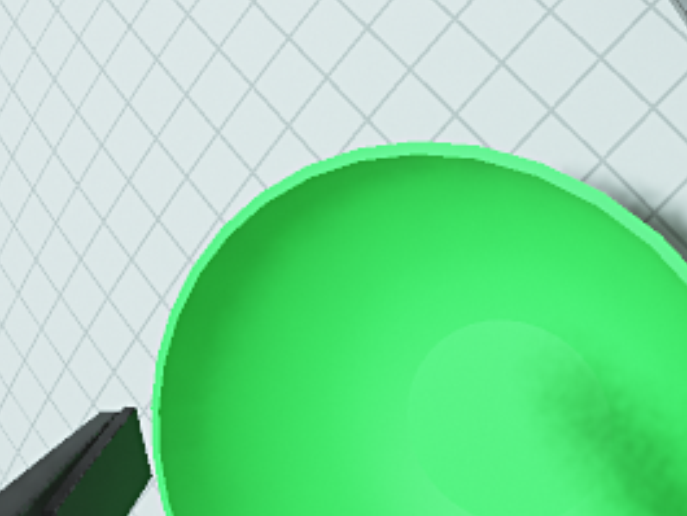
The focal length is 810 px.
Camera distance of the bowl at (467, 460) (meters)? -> 0.254 m
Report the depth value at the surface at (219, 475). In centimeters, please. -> 24.4 cm
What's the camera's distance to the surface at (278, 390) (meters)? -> 0.256 m
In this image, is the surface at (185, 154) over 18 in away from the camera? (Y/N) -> N
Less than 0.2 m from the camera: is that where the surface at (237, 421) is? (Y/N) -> N
